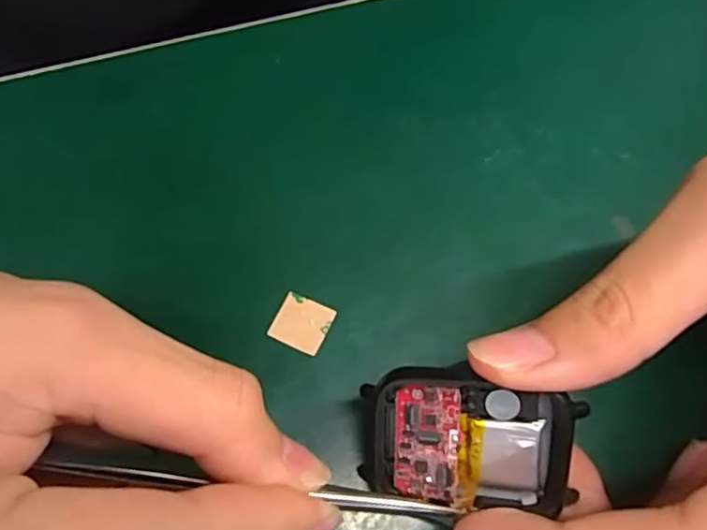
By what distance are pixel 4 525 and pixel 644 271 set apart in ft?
0.42

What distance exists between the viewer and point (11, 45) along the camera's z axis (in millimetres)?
300

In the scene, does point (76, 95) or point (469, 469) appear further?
point (76, 95)

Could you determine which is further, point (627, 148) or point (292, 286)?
point (627, 148)

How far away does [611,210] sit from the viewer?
18.9cm

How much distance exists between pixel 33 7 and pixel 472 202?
264 mm

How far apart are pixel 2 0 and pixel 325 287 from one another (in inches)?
10.02

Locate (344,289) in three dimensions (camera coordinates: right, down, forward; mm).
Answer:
(-3, 8, 170)

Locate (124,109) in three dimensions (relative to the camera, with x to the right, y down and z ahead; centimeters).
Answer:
(-7.9, -5.4, 19.0)

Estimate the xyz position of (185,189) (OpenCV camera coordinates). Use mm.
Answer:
(-55, -25, 182)

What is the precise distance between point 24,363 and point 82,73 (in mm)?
134

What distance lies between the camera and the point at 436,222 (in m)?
0.18

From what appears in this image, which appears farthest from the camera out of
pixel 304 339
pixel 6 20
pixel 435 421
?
pixel 6 20

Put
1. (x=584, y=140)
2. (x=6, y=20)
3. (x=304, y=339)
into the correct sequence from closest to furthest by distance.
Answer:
(x=304, y=339), (x=584, y=140), (x=6, y=20)

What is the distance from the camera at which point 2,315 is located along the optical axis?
98mm

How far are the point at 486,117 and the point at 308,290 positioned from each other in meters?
0.09

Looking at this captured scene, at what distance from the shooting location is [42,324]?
9.9 centimetres

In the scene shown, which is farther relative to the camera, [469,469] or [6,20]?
[6,20]

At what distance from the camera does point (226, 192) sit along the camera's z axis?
18.4 cm

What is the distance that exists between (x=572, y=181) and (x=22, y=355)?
168 millimetres

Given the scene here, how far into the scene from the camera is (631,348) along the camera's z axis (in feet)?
0.41

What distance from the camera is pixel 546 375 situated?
12.5 centimetres

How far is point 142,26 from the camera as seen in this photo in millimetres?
333
